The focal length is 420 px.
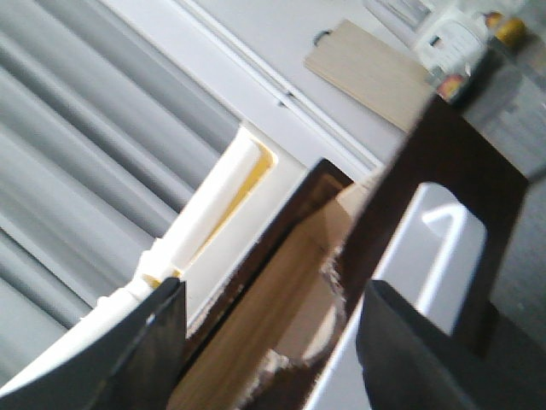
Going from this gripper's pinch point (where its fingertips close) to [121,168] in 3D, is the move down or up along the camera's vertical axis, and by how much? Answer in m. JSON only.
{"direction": "up", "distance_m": 0.072}

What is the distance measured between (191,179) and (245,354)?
2.047ft

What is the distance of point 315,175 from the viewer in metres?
0.369

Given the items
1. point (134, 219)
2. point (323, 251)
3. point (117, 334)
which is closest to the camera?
point (117, 334)

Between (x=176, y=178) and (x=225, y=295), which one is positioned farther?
(x=176, y=178)

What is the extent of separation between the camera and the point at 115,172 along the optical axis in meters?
0.843

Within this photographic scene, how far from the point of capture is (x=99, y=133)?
2.890 feet

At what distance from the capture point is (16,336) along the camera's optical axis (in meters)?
0.685

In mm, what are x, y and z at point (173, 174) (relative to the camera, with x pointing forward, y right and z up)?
(909, -216, 28)

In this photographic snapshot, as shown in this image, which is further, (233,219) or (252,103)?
(252,103)

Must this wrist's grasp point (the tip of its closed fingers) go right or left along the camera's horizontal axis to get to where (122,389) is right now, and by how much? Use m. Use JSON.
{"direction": "left", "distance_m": 0.023}

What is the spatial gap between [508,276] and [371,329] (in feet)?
1.222

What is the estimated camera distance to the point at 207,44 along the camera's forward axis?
1.070 meters

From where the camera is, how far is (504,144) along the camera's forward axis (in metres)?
0.634

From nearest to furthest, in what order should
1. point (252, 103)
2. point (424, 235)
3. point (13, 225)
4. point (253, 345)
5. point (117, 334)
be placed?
point (117, 334)
point (424, 235)
point (253, 345)
point (13, 225)
point (252, 103)

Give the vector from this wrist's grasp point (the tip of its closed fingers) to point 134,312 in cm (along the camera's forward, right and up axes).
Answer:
(-2.6, -2.9, 0.7)

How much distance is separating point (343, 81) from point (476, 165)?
0.967 metres

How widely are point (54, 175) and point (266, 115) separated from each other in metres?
0.497

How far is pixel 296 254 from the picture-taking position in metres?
0.427

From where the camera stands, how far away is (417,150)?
9.11 inches

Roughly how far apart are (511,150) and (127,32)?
849 mm

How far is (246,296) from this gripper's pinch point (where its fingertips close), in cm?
29.1

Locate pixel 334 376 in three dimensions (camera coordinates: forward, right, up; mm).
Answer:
(164, 24, -73)

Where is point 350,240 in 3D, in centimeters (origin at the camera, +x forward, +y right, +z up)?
(19.9, 3.6, -2.5)

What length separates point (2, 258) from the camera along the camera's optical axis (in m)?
0.708

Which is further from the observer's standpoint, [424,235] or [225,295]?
[225,295]

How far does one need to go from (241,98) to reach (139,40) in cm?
27.3
